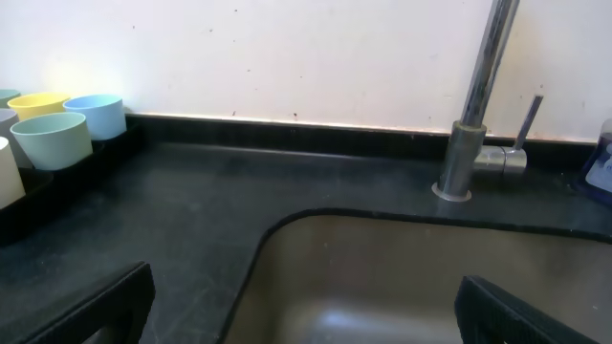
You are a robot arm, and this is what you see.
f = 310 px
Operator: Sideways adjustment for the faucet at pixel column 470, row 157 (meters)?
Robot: right 0.189 meters
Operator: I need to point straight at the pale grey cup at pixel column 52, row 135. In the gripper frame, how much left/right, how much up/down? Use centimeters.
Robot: left 29.7 centimeters, then down 5.3 centimeters
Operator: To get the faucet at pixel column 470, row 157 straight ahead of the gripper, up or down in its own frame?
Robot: down
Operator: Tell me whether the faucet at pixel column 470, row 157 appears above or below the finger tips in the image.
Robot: above
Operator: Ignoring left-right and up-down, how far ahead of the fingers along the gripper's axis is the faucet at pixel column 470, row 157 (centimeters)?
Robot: 26.4 centimeters
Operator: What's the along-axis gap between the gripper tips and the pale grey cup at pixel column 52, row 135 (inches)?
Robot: 10.4 inches
